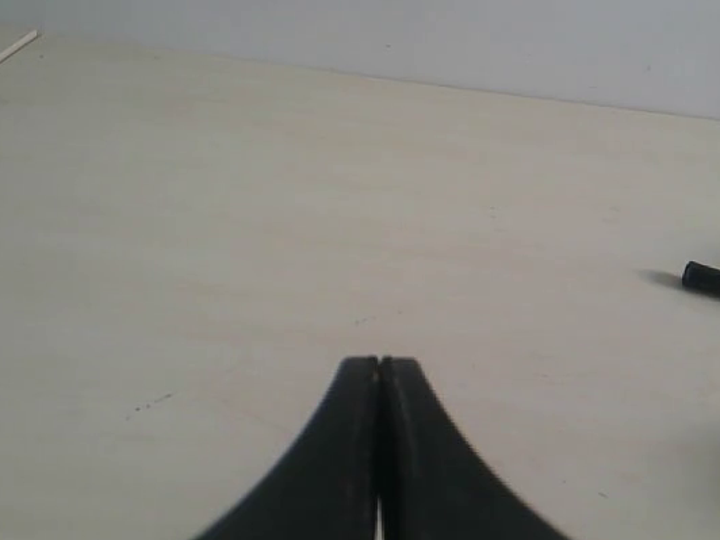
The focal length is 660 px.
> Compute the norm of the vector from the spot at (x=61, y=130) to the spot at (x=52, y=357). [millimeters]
About 240 mm.
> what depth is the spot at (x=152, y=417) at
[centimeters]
Roughly 32 cm.
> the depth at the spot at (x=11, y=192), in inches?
Roughly 18 in from the viewpoint.
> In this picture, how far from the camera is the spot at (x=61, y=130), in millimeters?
Around 517 mm.
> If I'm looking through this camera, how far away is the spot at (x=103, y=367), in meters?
Roughly 0.34 m from the viewpoint.
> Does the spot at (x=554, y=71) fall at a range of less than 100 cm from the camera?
Yes
